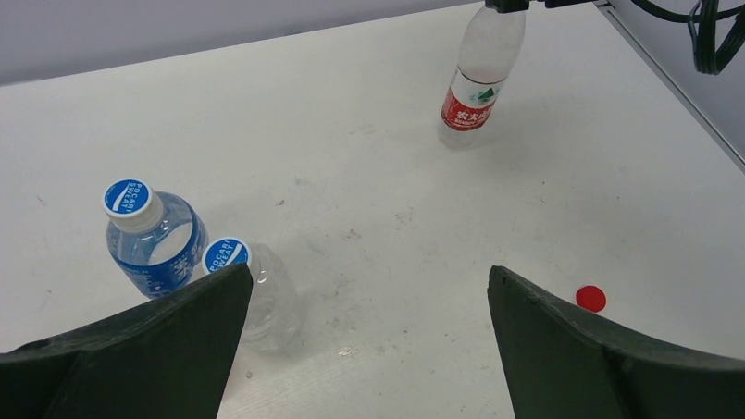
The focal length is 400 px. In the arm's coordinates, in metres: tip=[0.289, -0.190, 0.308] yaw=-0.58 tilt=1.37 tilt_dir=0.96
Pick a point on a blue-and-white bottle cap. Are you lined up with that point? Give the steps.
Blue-and-white bottle cap: at (227, 252)
Spot straight below the gripper: (341, 375)
Error right in the image: about -0.076 m
Error up in the image: about 0.041 m
Image right, in the arm's axes = (cos(yaw), sin(yaw)) = (cos(-0.58), sin(-0.58)) = (0.836, -0.548)
Image up, in the arm's axes = (-sin(yaw), cos(yaw)) = (0.548, 0.836)
Move = error right * image right + error up * image up = -0.076 * (0.836, -0.548) + 0.041 * (0.548, 0.836) = (-0.041, 0.076) m
New position = tip + move = (0.289, -0.190) + (-0.041, 0.076) = (0.248, -0.114) m
Distance to move = sqrt((-0.041)^2 + 0.076^2) = 0.086 m
Lined up (within 0.02 m)? 0.086 >= 0.02, so no
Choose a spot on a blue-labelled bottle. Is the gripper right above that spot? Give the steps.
Blue-labelled bottle: at (156, 231)
Spot straight below the gripper: (341, 375)
Error right in the image: about -0.134 m
Error up in the image: about 0.066 m
Image right, in the arm's axes = (cos(yaw), sin(yaw)) = (cos(-0.58), sin(-0.58)) = (0.836, -0.548)
Image up, in the arm's axes = (-sin(yaw), cos(yaw)) = (0.548, 0.836)
Move = error right * image right + error up * image up = -0.134 * (0.836, -0.548) + 0.066 * (0.548, 0.836) = (-0.076, 0.129) m
New position = tip + move = (0.289, -0.190) + (-0.076, 0.129) = (0.213, -0.061) m
Distance to move = sqrt((-0.076)^2 + 0.129^2) = 0.150 m
Lined up (within 0.02 m)? 0.150 >= 0.02, so no
